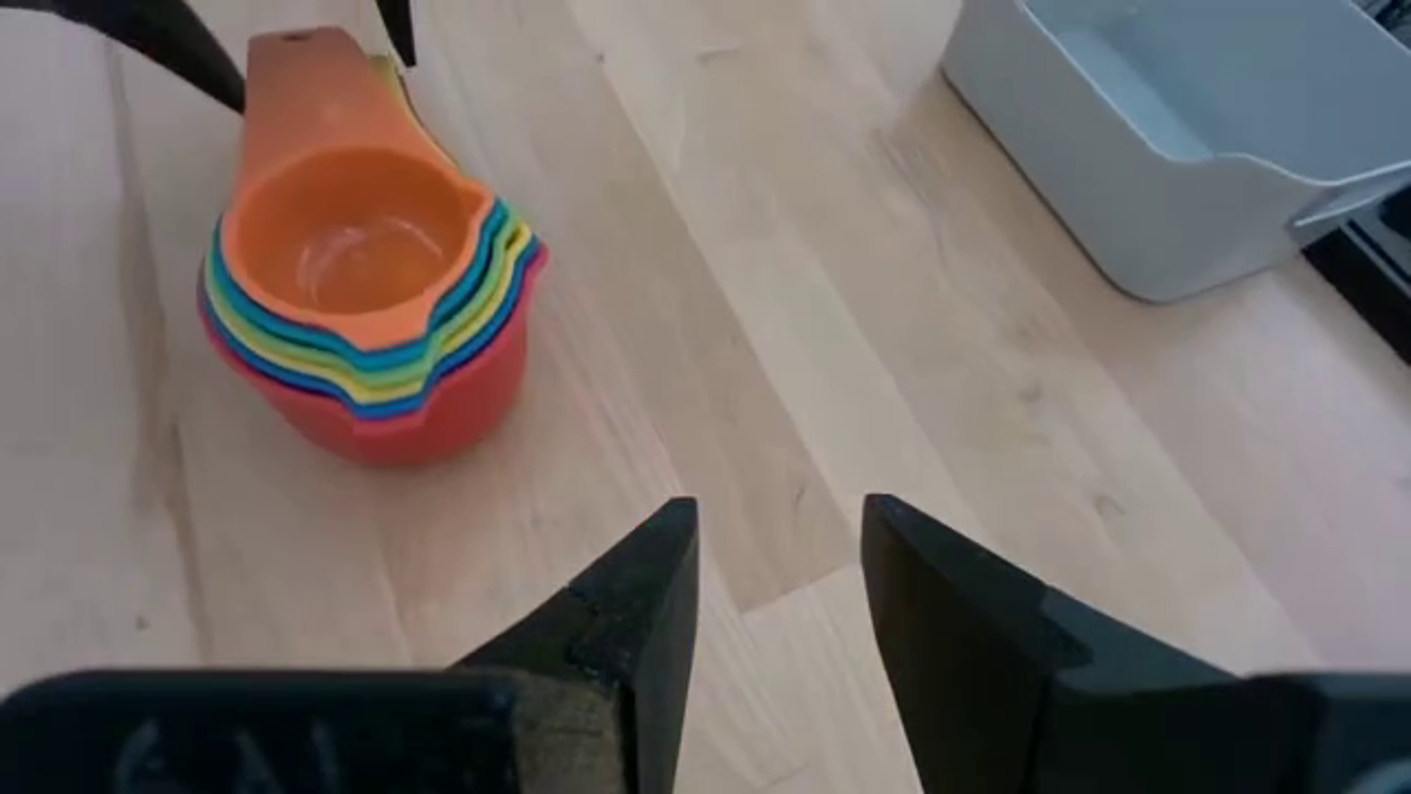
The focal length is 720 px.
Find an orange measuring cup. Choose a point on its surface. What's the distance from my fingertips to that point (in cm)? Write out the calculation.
Where the fingertips would meet: at (776, 523), depth ≈ 10.9 cm
Orange measuring cup: at (356, 217), depth ≈ 19.8 cm
Forward = object depth - fingertip depth = 19.8 - 10.9 = 8.9 cm
Right of the fingertips ≈ -10.9 cm
Down from the fingertips ≈ -7.0 cm
Total distance = sqrt(forward^2 + right^2 + down^2) = sqrt(8.9^2 + (-10.9)^2 + (-7.0)^2) = 15.7 cm
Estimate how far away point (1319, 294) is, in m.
0.344
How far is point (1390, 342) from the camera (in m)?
0.335
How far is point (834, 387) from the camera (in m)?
0.268
